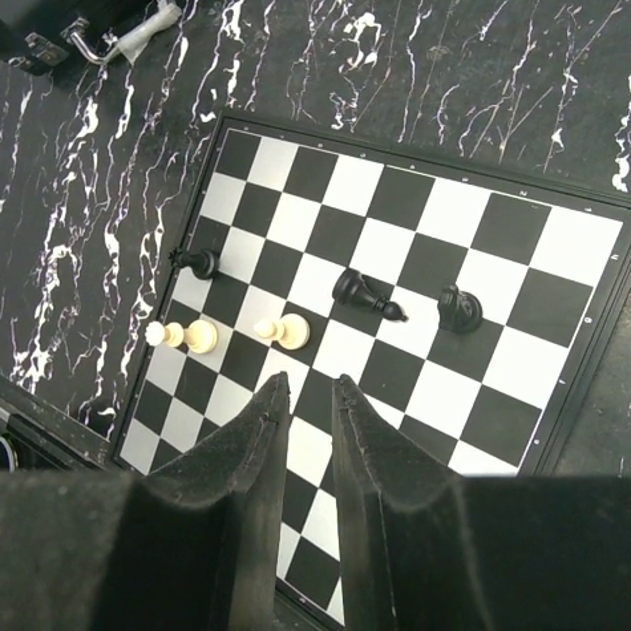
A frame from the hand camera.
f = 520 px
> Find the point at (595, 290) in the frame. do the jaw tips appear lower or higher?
In the frame, the jaw tips appear lower than the point at (595, 290).
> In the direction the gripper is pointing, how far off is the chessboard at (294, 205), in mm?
220 millimetres along the approach axis.
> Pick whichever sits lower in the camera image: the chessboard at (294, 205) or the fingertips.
The fingertips are lower in the camera image.
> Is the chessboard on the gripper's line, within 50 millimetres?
nope
